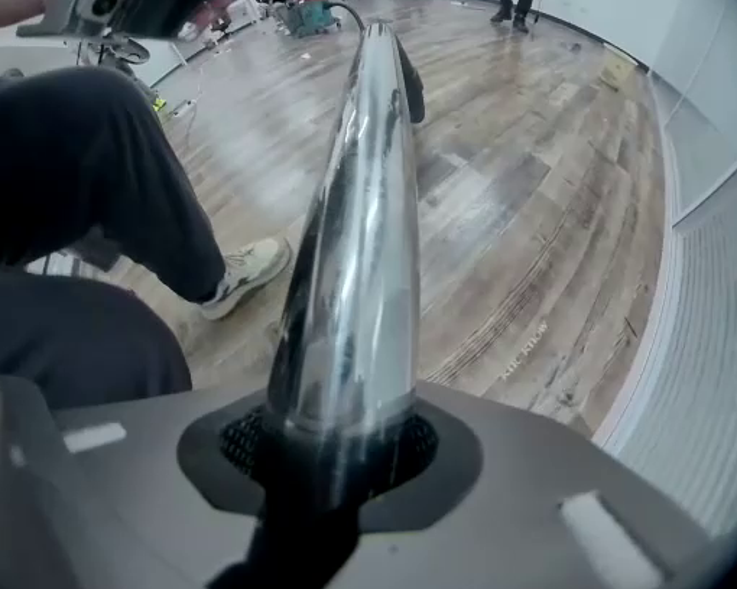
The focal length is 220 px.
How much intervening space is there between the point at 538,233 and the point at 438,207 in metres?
0.26

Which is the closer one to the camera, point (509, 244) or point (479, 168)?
point (509, 244)

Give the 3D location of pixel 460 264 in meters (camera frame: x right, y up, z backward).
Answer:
(0.206, 0.063, -0.481)

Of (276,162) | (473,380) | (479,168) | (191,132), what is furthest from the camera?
(191,132)

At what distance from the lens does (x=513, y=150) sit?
0.56 meters

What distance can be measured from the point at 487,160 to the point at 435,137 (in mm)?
180

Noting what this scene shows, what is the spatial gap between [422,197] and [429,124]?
335 mm

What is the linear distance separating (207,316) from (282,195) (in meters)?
0.42

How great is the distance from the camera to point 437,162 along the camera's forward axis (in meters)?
0.57

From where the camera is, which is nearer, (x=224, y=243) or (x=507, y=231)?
(x=507, y=231)

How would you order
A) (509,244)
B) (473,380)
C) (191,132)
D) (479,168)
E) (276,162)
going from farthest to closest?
(191,132) → (276,162) → (479,168) → (509,244) → (473,380)

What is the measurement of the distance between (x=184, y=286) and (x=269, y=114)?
917mm

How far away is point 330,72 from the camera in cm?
82.7

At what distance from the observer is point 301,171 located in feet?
2.01

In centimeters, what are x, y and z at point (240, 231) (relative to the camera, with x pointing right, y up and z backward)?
(-38.2, 18.5, -57.3)

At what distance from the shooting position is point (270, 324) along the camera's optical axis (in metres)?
0.49

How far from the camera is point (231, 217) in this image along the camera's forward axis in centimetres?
59.3

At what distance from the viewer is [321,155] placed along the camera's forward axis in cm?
62.6

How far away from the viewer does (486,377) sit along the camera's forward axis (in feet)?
1.36

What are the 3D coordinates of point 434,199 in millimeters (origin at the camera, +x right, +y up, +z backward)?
(175, 239, -532)

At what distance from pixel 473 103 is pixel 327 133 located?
586 millimetres

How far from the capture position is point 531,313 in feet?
1.42
